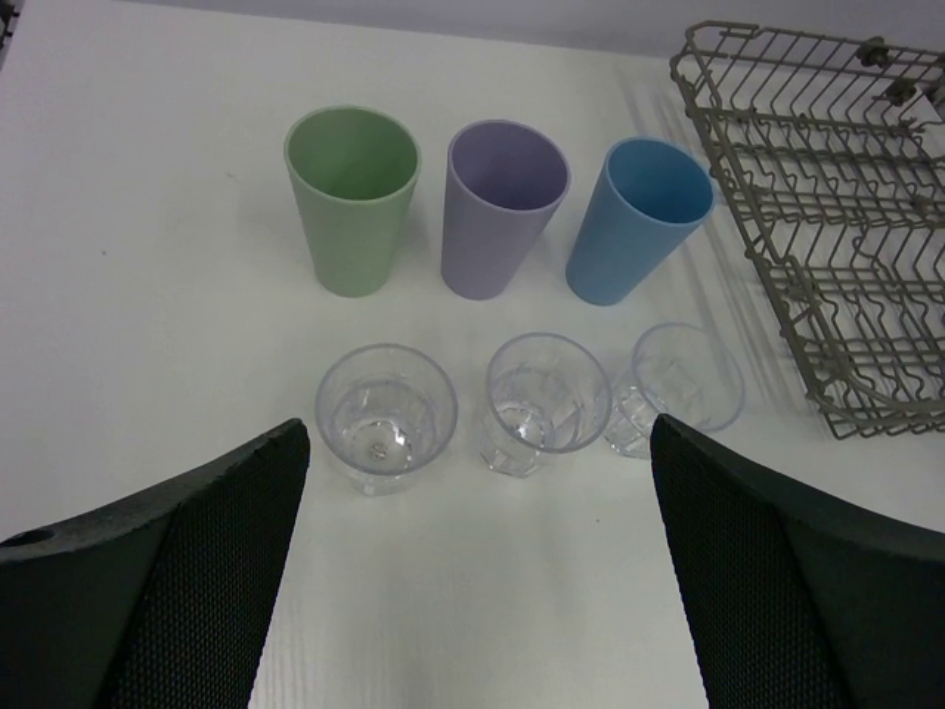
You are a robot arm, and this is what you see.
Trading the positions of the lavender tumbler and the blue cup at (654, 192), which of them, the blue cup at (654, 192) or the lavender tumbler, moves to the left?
The blue cup.

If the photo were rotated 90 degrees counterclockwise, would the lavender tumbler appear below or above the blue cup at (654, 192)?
Below.

